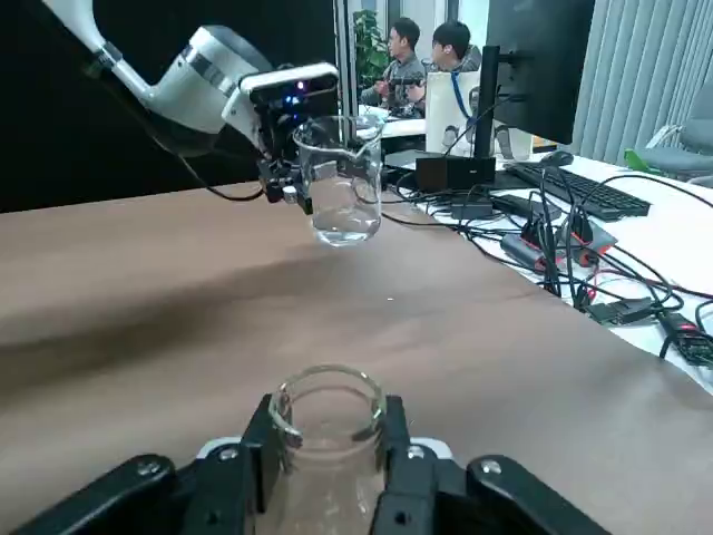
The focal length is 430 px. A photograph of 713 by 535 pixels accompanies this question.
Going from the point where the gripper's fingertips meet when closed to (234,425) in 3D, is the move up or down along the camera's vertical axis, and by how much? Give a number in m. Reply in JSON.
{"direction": "down", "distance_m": 0.093}

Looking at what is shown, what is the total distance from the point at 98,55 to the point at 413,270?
49.7cm

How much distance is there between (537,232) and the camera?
687 millimetres

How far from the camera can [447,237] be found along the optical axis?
2.662 ft

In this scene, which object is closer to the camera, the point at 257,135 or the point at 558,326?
the point at 257,135

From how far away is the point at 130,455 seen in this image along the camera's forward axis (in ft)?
1.242

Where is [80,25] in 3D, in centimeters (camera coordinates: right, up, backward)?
(-30.4, 26.8, -46.9)

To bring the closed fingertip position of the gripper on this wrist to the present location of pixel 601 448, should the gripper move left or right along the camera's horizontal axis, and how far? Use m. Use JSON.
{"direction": "right", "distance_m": 0.217}

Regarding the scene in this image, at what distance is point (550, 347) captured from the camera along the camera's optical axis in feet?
1.635

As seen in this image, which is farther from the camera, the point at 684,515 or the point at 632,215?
the point at 632,215

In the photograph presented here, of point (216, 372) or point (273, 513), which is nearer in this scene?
point (273, 513)

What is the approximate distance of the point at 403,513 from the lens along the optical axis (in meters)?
0.081

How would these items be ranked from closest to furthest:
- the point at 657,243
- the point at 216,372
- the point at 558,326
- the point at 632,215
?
the point at 216,372 < the point at 558,326 < the point at 657,243 < the point at 632,215

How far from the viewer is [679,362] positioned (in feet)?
1.532

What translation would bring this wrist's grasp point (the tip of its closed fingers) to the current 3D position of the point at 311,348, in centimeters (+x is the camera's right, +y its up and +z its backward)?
(-4.7, -3.9, -35.7)

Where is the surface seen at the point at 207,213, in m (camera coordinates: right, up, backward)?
(-0.349, 0.130, -1.001)

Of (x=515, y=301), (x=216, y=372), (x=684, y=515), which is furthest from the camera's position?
(x=515, y=301)

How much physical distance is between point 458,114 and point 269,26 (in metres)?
0.655

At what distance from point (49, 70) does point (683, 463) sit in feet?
4.340

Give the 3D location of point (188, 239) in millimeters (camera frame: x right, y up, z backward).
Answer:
(-336, 60, -854)

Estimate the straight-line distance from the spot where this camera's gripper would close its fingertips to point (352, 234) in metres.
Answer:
0.302

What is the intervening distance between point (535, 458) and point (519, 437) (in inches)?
0.94

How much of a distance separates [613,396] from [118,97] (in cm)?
62.6

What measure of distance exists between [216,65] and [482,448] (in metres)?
0.467

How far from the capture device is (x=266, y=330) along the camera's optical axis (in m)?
0.551

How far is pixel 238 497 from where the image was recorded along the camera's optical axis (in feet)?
0.307

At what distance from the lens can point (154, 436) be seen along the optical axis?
39.8 centimetres
